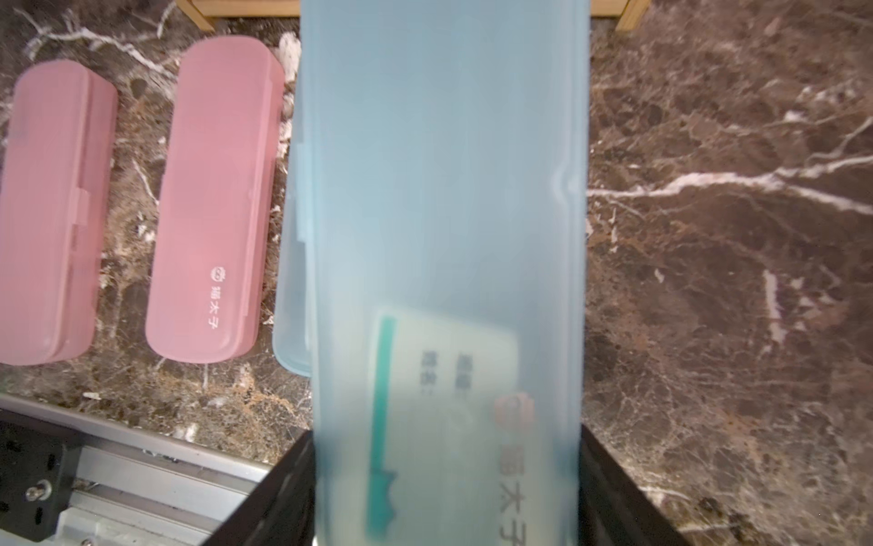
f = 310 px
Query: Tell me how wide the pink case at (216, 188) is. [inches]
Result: 3.1 in
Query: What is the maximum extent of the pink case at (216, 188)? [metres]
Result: 0.217 m
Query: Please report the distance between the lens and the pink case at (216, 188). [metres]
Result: 0.212 m
